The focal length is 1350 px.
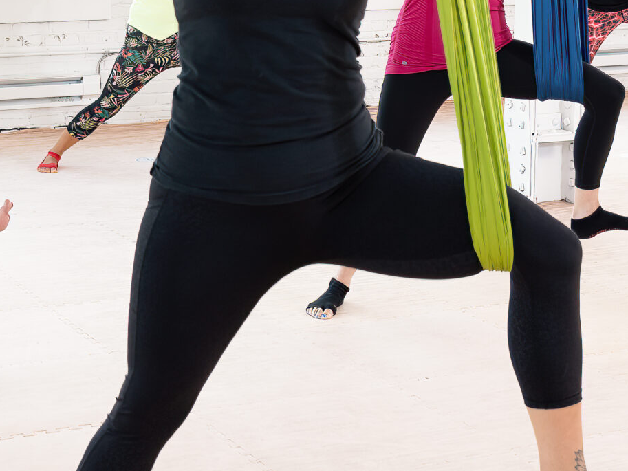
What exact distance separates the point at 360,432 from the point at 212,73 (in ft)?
4.48

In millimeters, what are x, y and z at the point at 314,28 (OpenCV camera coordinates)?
(2, -305, 1991)

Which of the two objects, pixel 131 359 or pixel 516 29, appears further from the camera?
pixel 516 29

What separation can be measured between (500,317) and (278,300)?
2.18 ft

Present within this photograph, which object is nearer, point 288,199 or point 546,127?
point 288,199

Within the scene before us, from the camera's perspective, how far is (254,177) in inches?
77.5

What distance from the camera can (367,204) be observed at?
206cm

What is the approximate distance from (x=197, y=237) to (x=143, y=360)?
201 mm

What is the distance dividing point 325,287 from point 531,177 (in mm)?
1724

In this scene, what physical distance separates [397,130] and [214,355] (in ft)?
6.44

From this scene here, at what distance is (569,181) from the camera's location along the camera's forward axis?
5927mm

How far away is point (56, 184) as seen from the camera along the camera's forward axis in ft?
19.7

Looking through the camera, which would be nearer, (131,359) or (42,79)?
(131,359)

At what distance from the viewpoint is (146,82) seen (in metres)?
6.20

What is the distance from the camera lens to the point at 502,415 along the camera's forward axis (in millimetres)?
3273

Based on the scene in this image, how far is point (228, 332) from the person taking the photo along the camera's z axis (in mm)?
2040

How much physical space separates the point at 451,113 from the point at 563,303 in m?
6.57

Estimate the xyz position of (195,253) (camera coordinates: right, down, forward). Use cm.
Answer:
(-17, 3, 197)

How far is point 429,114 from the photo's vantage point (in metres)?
3.88

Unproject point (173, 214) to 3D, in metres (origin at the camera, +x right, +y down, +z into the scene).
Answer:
(-0.21, -0.03, 2.00)

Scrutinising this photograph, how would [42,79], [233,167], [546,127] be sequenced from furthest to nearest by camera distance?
[42,79], [546,127], [233,167]

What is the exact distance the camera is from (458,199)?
2054 millimetres

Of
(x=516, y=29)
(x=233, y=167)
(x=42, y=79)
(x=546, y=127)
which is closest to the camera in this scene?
(x=233, y=167)
